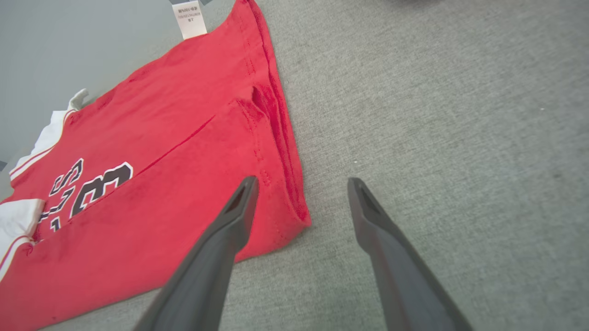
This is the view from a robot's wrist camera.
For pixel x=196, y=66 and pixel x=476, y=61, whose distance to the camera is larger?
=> Pixel x=196, y=66
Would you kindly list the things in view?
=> A red garment with white trim and lettering, a white label, and two dark gripper fingers.
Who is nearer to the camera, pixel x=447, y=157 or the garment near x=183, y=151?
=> Pixel x=447, y=157
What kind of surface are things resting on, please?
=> A grey, fabric-like surface.
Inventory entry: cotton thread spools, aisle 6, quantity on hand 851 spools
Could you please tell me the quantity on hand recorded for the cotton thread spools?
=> The recorded quantity on hand is 851 spools.
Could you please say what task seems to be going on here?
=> A robot or hand-held gripper seems to be handling or folding a piece of clothing.
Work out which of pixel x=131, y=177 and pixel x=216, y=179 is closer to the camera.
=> Pixel x=216, y=179
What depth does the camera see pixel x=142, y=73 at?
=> 24.9cm
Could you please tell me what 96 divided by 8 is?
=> 96 divided by 8 is 12.
